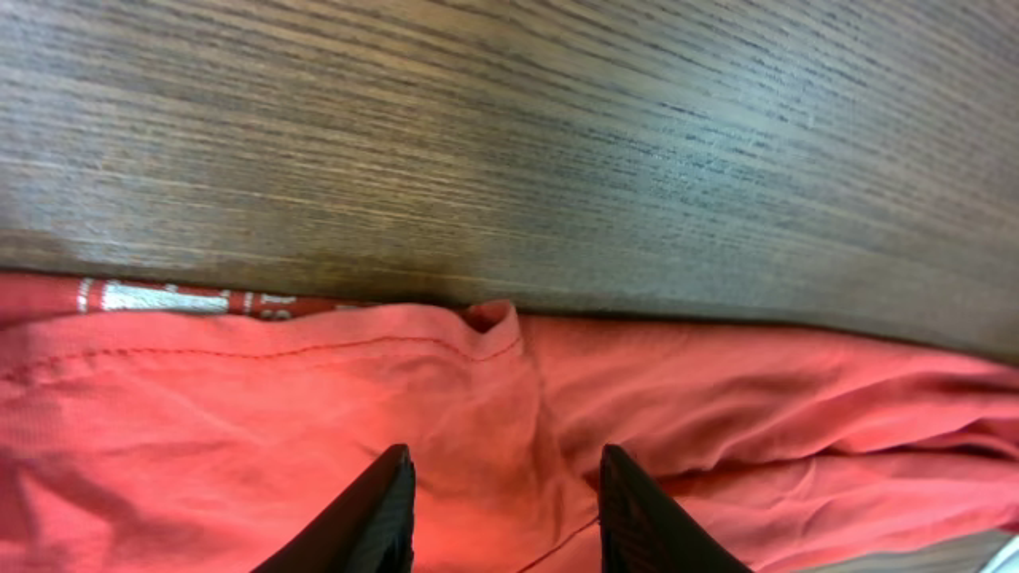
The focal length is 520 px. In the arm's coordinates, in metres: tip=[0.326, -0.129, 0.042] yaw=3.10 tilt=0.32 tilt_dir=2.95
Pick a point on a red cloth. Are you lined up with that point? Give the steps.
Red cloth: pixel (193, 427)
Going straight down, the gripper lands at: (446, 324)
Offset right in the image ≈ -0.067 m
Offset up in the image ≈ -0.021 m
Image right, in the arm's axes = (cos(yaw), sin(yaw)) = (cos(3.10), sin(3.10)) = (-0.999, 0.042)
Image up, in the arm's axes = (-sin(yaw), cos(yaw)) = (-0.042, -0.999)
Move = offset right × image right + offset up × image up = -0.067 × (-0.999, 0.042) + (-0.021) × (-0.042, -0.999) = (0.068, 0.018) m
Target = tip + move = (0.326, -0.129) + (0.068, 0.018) = (0.394, -0.111) m
Distance to move = √(0.068² + 0.018²) = 0.070 m
Lined up (within 0.02 m)? 0.070 ≥ 0.02, so no
